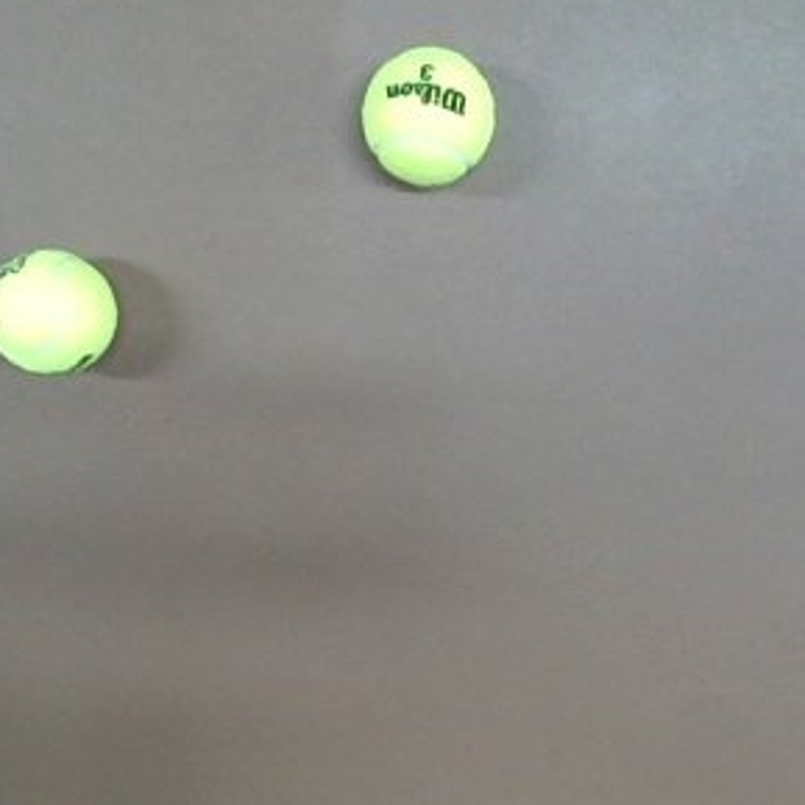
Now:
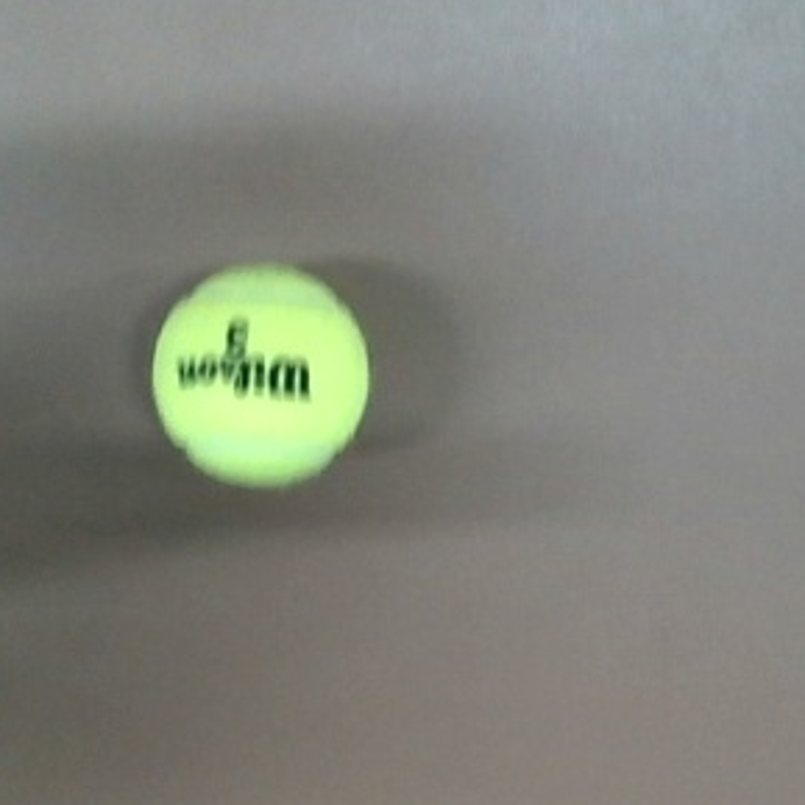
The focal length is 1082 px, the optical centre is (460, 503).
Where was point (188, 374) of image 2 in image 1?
[392, 93]
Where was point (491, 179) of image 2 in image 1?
[584, 23]
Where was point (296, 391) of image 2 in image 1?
[457, 109]
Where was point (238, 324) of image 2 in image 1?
[428, 66]
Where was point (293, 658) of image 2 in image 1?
[407, 342]
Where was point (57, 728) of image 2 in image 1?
[234, 377]
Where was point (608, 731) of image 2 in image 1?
[615, 424]
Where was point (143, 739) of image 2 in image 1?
[292, 393]
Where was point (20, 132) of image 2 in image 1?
out of view
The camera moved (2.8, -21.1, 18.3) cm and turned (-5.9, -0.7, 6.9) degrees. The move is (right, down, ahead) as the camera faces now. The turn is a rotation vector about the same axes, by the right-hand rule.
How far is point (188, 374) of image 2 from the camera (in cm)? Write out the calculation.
Same point in image 1: (392, 93)
Lens distortion: small
With the camera's turn undone = (392, 93) rotated by (5.9, 0.7, -6.9) degrees = (345, -28)
Disparity in y = -28 - 374 = -402 px
Pixels from centre = -28 - 503 = -531 px
Depth = (focal length · move down - pixels from centre · move ahead) / disparity = (1082 · (-21.1) - (-531) · 18.3) / (-402) = (-22830.2 - (-9717.3)) / (-402) = -13112.9 / (-402) = 32.6 cm
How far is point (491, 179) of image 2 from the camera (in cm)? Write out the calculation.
Same point in image 1: (584, 23)
Lens distortion: small
With the camera's turn undone = (584, 23) rotated by (5.9, 0.7, -6.9) degrees = (536, -131)
Disparity in y = -131 - 179 = -310 px
Pixels from centre = -131 - 503 = -634 px
Depth = (focal length · move down - pixels from centre · move ahead) / disparity = (1082 · (-21.1) - (-634) · 18.3) / (-310) = (-22830.2 - (-11602.2)) / (-310) = -11228 / (-310) = 36.2 cm
